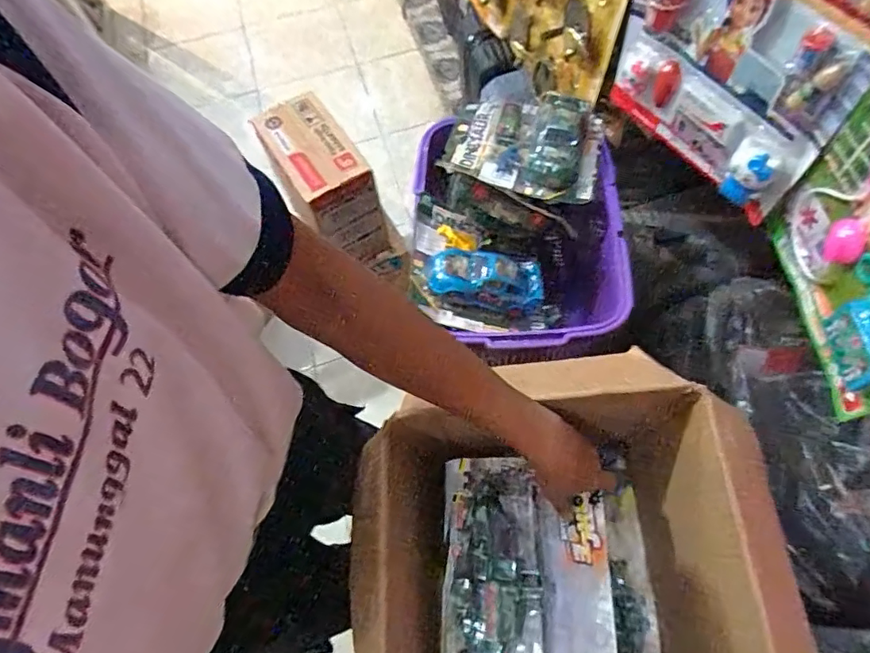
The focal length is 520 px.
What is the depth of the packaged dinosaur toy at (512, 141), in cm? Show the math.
Edges: (444, 148), (599, 148)
True span ~ 22.9 cm
Span in pixels = 599 - 444 = 155 px
Depth = focal length * true span / span in pixels = 520 * 22.9 / 155 = 76.8 cm
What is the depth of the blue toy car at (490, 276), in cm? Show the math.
Edges: (422, 268), (544, 289)
True span ~ 16.7 cm
Span in pixels = sqrt((544 - 422)**2 + (289 - 268)**2) = 124 px
Depth = focal length * true span / span in pixels = 520 * 16.7 / 124 = 70.0 cm
